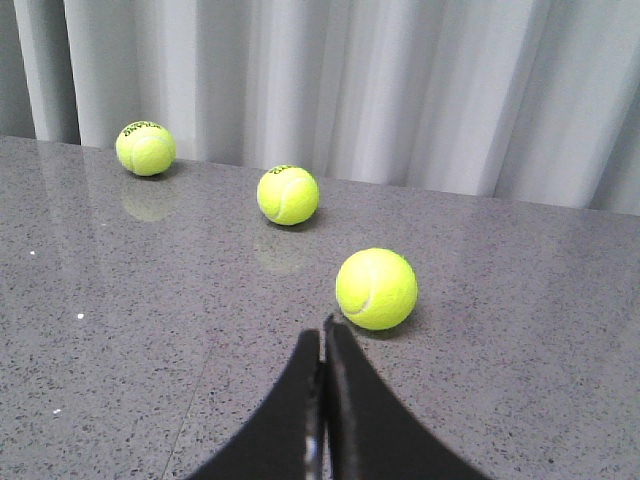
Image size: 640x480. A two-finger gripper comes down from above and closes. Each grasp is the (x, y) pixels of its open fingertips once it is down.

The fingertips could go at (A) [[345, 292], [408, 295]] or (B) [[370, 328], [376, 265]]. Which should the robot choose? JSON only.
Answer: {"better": "B", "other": "too_narrow"}

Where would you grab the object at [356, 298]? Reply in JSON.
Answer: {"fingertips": [[329, 301], [423, 284]]}

